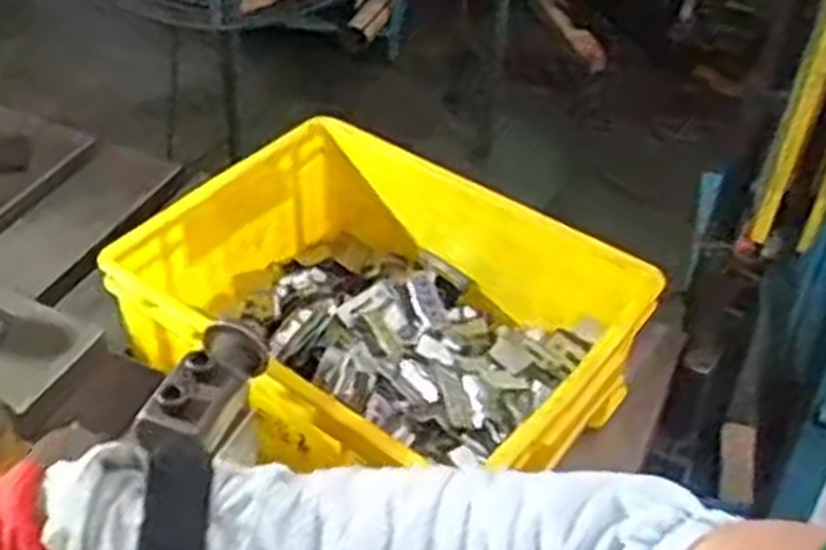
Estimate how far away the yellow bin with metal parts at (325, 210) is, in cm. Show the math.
Endpoints: (155, 213), (606, 423)
Actual size ≈ 37.8 cm
Size in the image = √((606 − 155)² + (423 − 213)²) = 497 px
Focal length ≈ 1000 px
Distance from the camera = focal length × actual size / size in the image = 1000 × 37.8 / 497 = 76.1 cm
